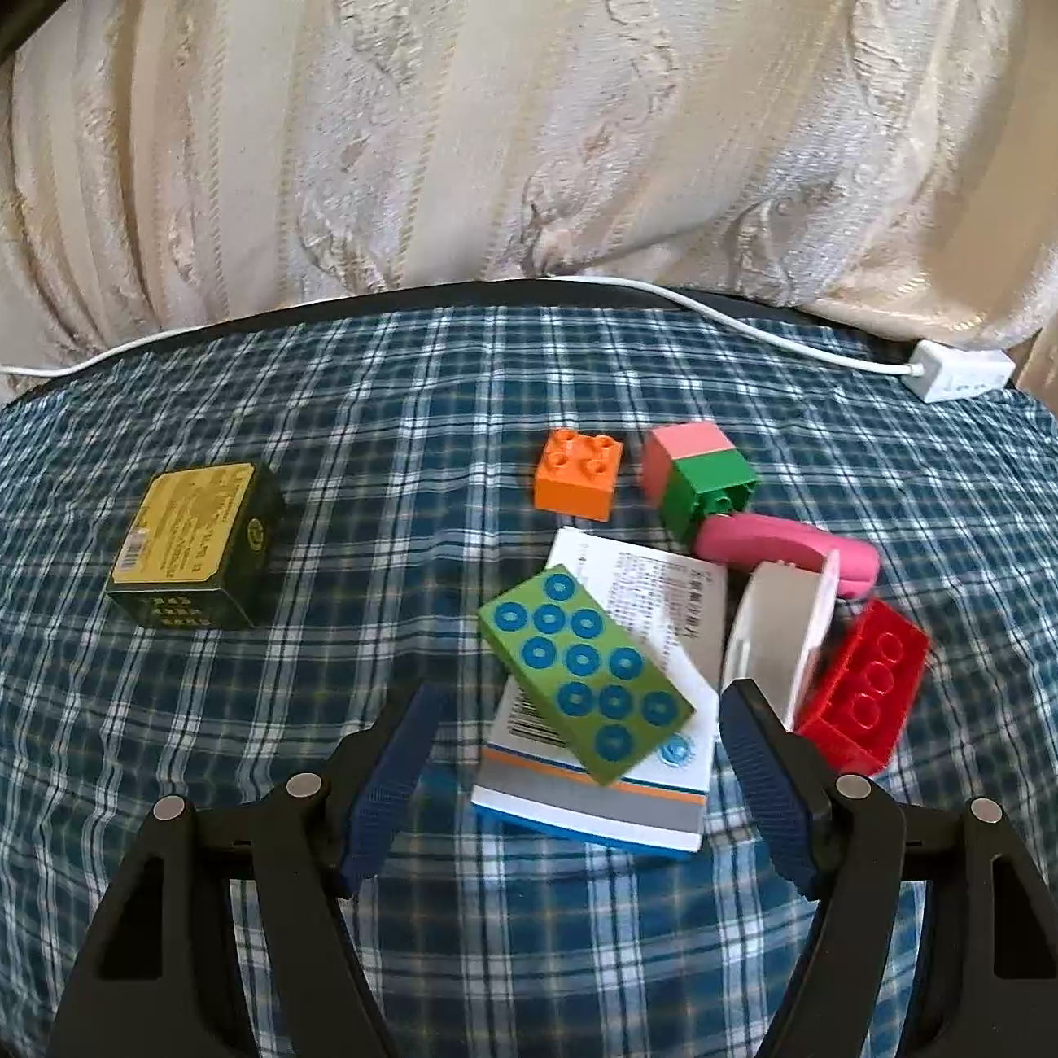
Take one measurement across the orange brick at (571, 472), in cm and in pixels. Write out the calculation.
True size ≈ 3.3 cm
Opposite edges: (537, 465), (616, 482)
Size in the image = √((616 − 537)² + (482 − 465)²) = 81 px
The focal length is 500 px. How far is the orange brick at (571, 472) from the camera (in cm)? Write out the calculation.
Depth = focal length × true size ÷ size in the image = 500 × 3.3 ÷ 81 = 20.4 cm
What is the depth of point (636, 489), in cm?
22.4
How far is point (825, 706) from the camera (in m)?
0.142
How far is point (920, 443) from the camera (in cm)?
27.9
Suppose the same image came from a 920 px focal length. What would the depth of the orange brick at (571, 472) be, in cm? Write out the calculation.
Depth = focal length × true size ÷ size in the image = 920 × 3.3 ÷ 81 = 37.5 cm
